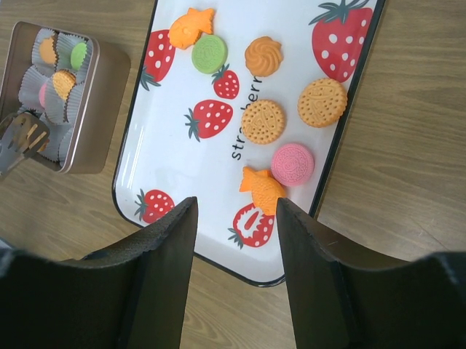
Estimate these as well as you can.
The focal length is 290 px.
Operator: Sorting the orange fish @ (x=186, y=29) and the pink disc @ (x=292, y=161) by pixel row counted from the top, largest first, which ends up first in the list: the orange fish or the pink disc @ (x=292, y=161)?
Robot: the pink disc
Operator: Looking from the camera, where would a wedge on the orange fish stop it from drifting sideways into the pink disc @ (x=292, y=161), left or right?
Robot: right
Operator: In a Ken Burns effect going from the orange fish to the pink disc @ (x=292, y=161), does the view drift right or left?
Robot: right
Operator: What sign is the white tray @ (x=161, y=159)'s horizontal offset from centre if leftward counts as positive, positive or negative?
Robot: positive
